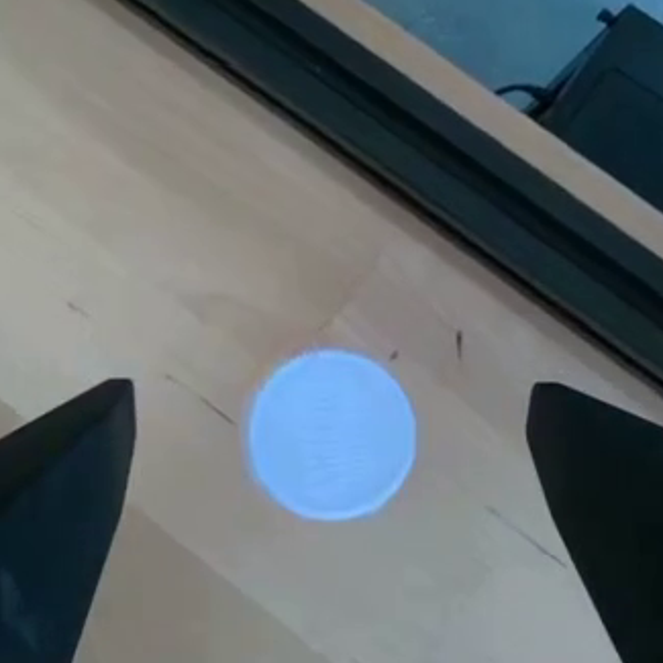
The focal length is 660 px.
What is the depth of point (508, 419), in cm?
16.0
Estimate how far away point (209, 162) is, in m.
0.168
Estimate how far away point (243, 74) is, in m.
0.160
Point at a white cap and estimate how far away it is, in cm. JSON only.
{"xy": [329, 425], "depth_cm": 10.3}
